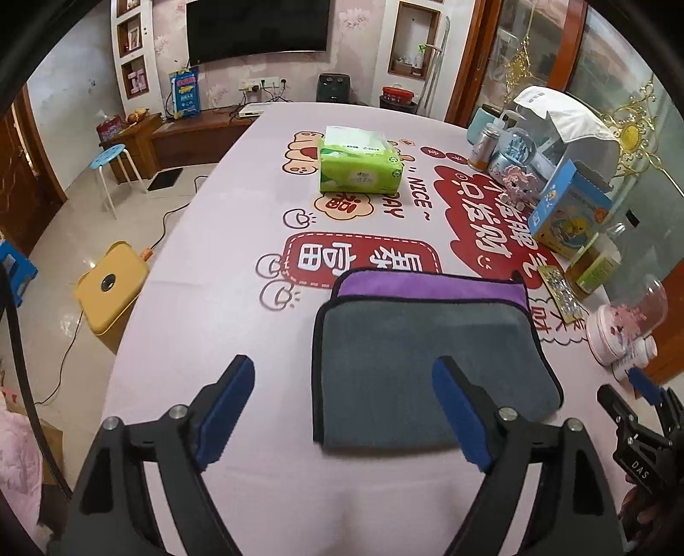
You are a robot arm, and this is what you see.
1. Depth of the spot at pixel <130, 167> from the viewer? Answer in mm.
Around 1503 mm
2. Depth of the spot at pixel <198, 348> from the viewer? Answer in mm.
Around 255 mm
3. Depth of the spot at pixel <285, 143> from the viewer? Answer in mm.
Around 519 mm
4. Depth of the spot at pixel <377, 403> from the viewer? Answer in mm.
Around 222 mm
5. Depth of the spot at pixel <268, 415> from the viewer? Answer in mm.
Around 226 mm
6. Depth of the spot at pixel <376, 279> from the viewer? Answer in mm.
Around 317 mm
